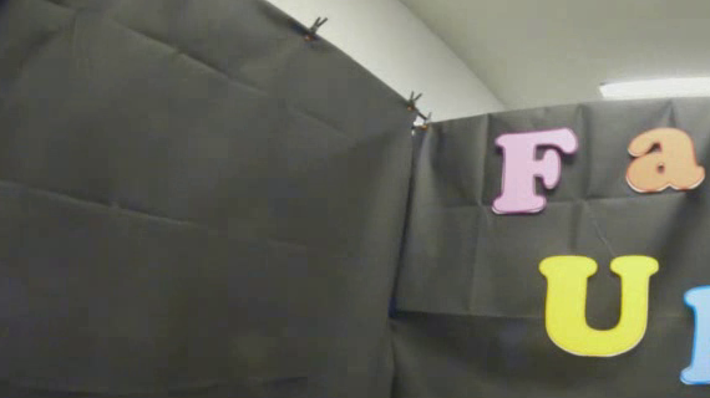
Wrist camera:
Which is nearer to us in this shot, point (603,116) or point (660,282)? Point (660,282).
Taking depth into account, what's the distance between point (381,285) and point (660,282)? 34.5 in.
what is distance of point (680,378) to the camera 27.1 in.
